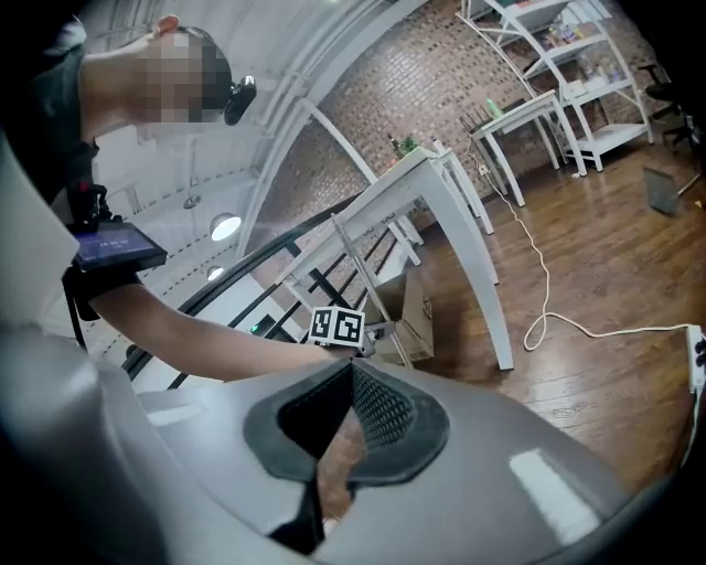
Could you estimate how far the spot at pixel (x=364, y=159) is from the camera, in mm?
1803 millimetres
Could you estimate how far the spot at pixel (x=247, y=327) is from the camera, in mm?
4938 millimetres
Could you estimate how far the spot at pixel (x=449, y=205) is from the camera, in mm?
279 millimetres
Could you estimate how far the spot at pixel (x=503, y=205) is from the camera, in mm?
1182 millimetres
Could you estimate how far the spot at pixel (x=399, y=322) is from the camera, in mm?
628 millimetres
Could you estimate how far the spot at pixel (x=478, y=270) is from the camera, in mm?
321 millimetres
